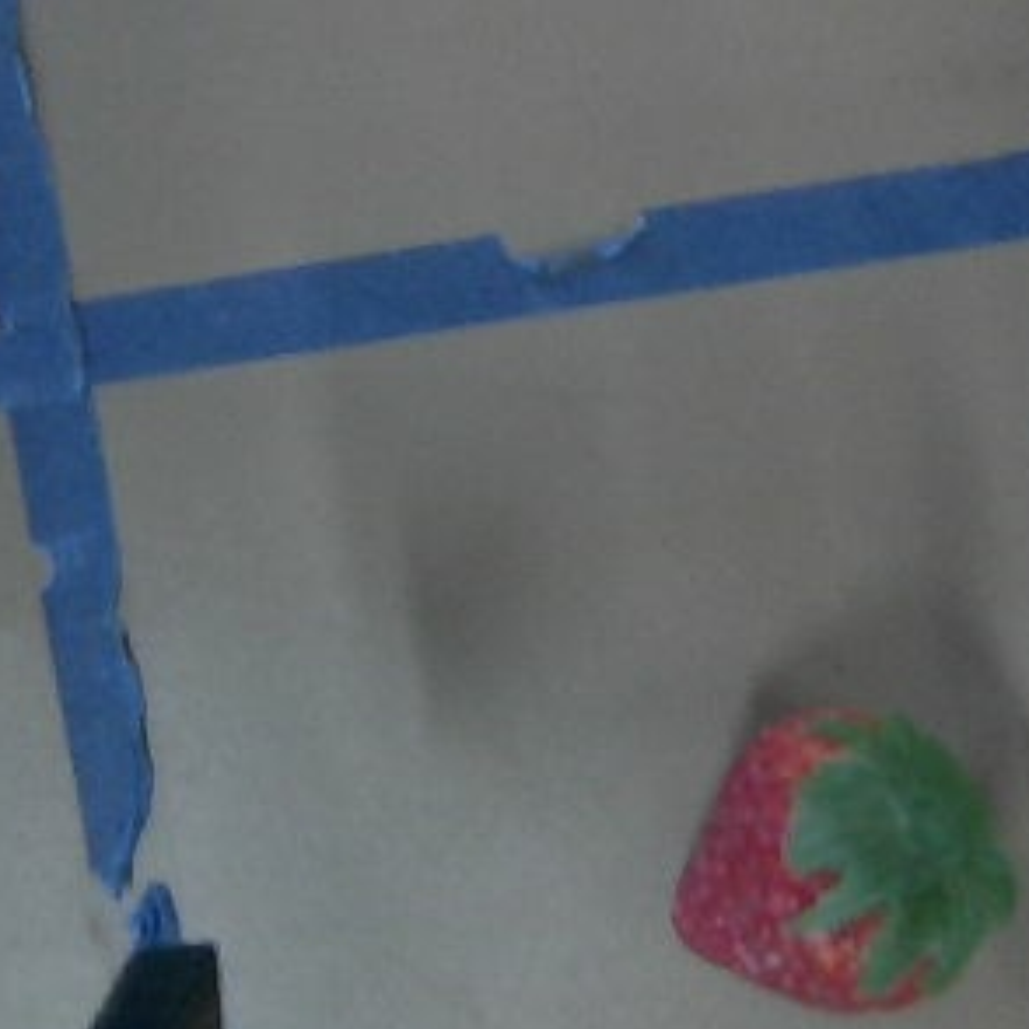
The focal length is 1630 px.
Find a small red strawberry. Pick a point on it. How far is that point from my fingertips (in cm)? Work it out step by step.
Where the fingertips would meet: at (705, 975), depth ~ 16.0 cm
Small red strawberry: at (845, 883), depth ~ 16.4 cm
Forward = object depth - fingertip depth = 16.4 - 16.0 = 0.4 cm
Right of the fingertips ~ 1.4 cm
Down from the fingertips ~ -0.8 cm
Distance = sqrt(forward**2 + right**2 + down**2) = sqrt(0.4**2 + 1.4**2 + (-0.8)**2) = 1.7 cm
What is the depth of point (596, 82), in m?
0.18
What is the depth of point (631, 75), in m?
0.18
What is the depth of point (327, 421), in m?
0.19
